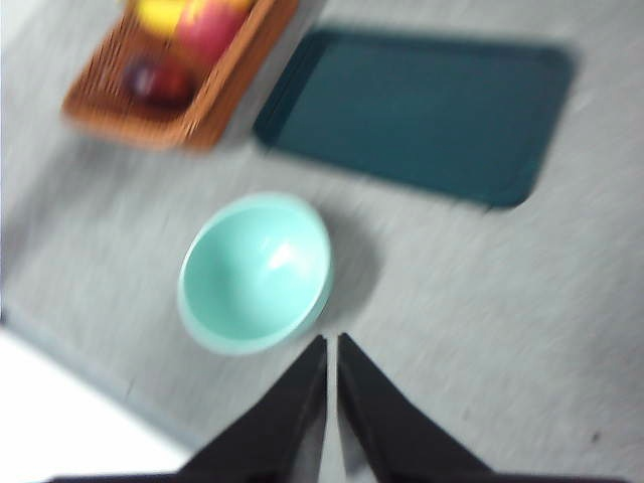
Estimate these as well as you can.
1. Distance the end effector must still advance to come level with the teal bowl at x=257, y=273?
24.5 cm
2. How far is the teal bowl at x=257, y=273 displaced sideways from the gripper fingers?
6.2 cm to the left
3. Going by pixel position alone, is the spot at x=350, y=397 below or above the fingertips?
below
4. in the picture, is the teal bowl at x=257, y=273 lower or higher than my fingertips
higher
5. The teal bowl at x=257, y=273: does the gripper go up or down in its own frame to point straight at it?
down
